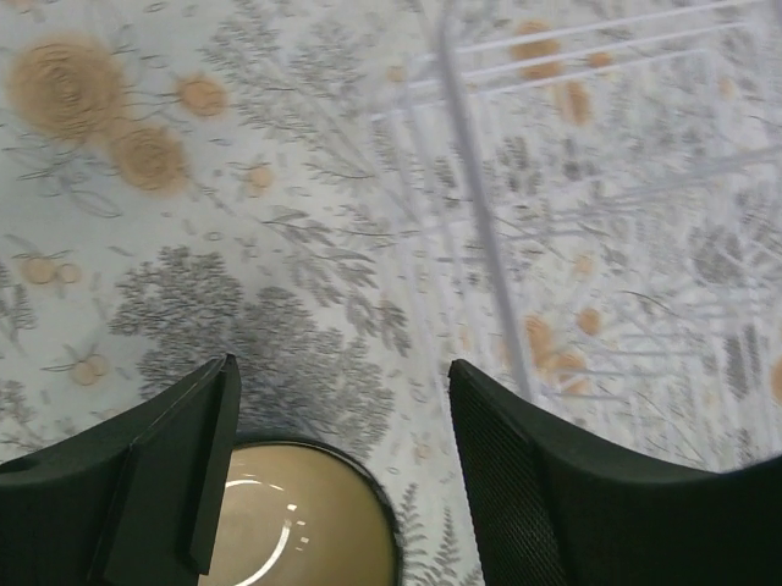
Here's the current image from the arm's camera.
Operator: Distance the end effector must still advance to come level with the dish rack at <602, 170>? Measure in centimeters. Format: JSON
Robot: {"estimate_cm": 21}
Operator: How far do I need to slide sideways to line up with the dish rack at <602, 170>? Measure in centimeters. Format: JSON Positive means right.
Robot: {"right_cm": 17}
